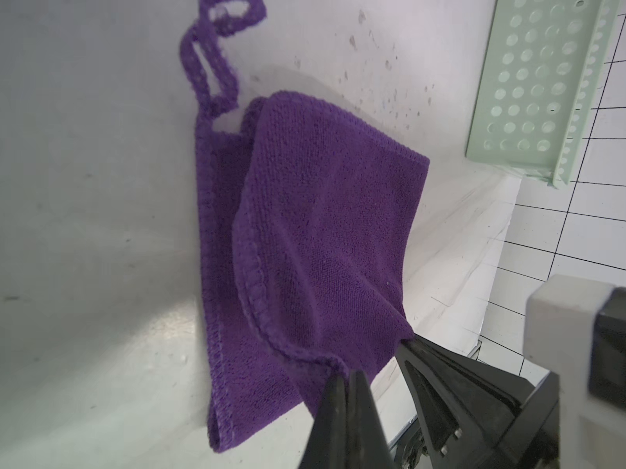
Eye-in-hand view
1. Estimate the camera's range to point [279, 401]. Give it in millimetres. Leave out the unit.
148
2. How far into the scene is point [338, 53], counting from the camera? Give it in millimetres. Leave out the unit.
129
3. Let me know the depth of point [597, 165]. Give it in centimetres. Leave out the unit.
45.5
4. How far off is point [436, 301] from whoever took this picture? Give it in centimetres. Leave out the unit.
32.7
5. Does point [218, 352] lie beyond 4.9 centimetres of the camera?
yep
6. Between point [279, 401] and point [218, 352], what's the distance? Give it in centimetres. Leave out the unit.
5.3
